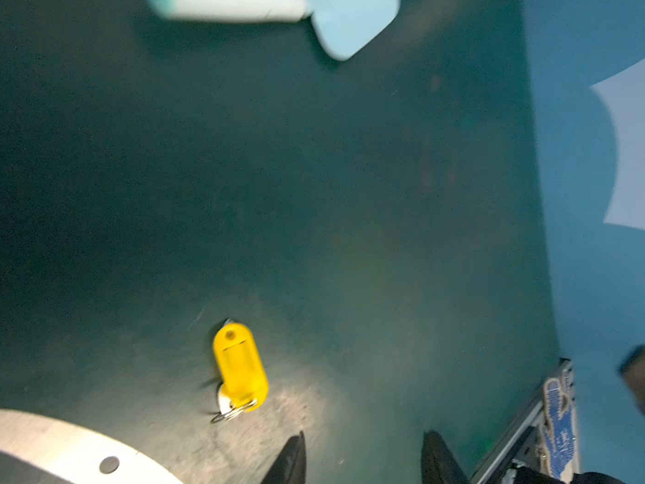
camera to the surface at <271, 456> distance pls Looks like 19.7 cm.
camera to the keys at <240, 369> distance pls Looks like 18.7 cm.
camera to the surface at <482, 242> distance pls Looks like 37.5 cm.
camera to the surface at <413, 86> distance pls Looks like 31.8 cm.
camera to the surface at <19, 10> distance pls Looks like 16.3 cm.
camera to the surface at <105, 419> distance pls Looks like 15.6 cm.
